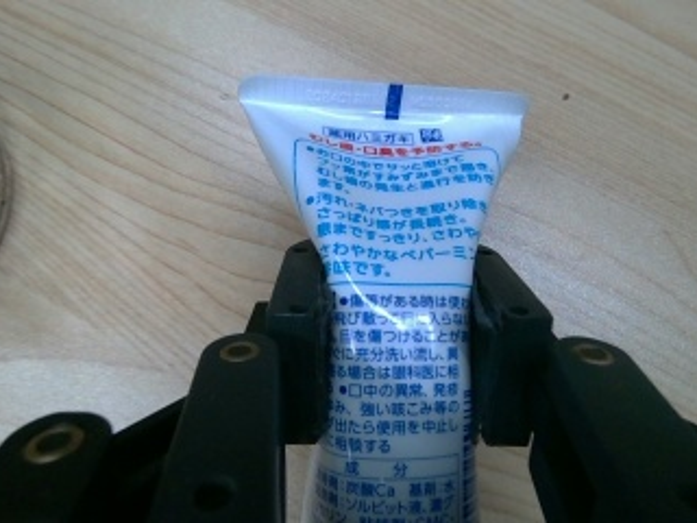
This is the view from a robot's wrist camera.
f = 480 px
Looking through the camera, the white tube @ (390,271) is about 0.081 m away.
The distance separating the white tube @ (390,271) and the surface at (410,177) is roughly 0.019 m.
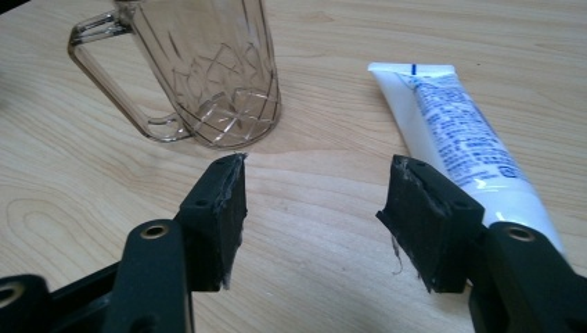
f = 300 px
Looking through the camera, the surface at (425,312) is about 0.129 m away.
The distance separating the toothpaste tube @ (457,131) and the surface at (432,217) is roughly 0.084 m.
